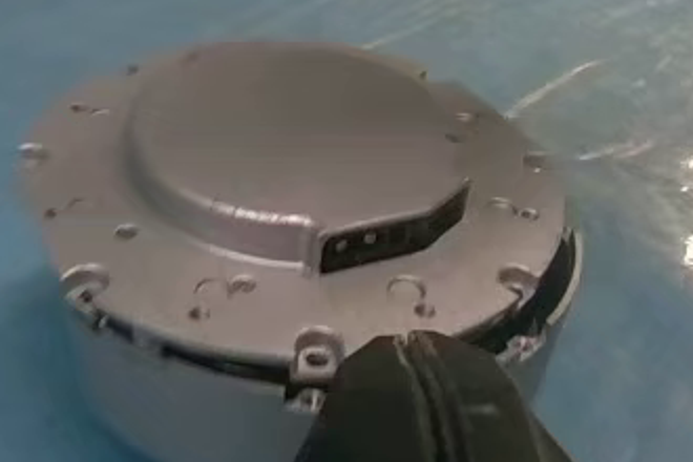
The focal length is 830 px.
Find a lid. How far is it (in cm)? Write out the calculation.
Location: (290, 162)
Edges: (32, 204), (563, 204)
Size in pixels = 563 - 32 = 531 px
Real size ≈ 8.4 cm
Depth = focal length × real size / size in pixels = 830 × 8.4 / 531 = 13.1 cm
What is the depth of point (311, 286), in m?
0.117
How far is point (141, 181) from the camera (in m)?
0.128
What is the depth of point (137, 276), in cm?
11.6
